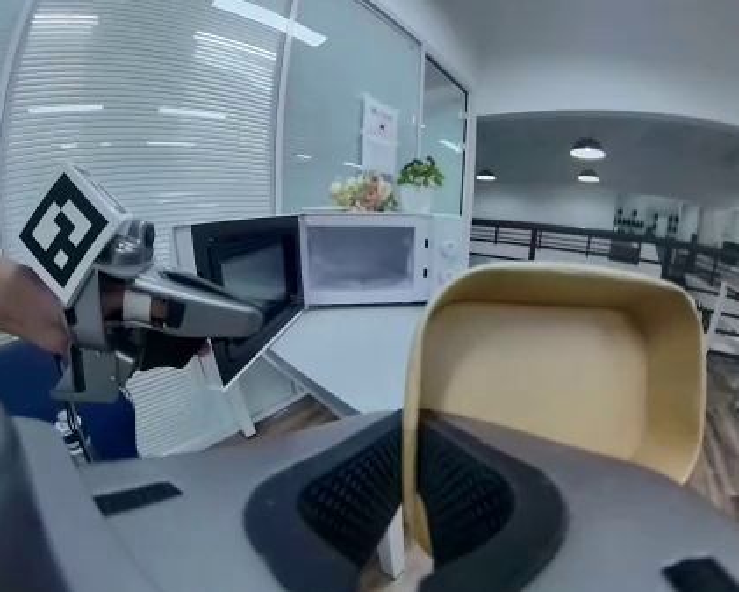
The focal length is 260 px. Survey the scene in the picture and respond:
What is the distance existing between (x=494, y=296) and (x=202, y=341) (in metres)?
0.231

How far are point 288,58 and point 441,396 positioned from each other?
4.868 ft

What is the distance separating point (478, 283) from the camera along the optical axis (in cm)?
11.6

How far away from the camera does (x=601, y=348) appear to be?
4.72 inches

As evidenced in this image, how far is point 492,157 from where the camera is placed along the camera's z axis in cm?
360.5

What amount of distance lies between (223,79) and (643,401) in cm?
142.4

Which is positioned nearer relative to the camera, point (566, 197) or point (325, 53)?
point (325, 53)

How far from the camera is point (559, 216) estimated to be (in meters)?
3.146

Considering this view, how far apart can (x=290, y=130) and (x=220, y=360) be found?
114.3 centimetres

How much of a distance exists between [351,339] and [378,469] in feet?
1.555

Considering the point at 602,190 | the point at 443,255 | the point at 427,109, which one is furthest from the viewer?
the point at 602,190

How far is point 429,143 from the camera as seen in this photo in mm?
1982

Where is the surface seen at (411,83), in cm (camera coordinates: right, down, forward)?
(24.9, -153.5, 157.0)

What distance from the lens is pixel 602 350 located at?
0.392 ft

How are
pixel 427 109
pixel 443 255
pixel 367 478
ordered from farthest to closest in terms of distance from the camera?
1. pixel 427 109
2. pixel 443 255
3. pixel 367 478

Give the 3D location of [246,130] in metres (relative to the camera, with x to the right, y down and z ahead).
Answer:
(-0.544, -0.680, 0.986)

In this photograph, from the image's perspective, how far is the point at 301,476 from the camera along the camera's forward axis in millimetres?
64

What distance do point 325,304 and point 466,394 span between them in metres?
0.617

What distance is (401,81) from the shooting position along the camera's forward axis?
4.932 feet

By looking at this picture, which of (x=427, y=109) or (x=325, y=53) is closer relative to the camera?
(x=325, y=53)

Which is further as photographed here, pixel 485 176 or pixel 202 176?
pixel 485 176

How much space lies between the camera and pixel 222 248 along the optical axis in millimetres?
370

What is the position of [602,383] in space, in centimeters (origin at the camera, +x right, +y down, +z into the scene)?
(13.6, 5.6, 11.8)
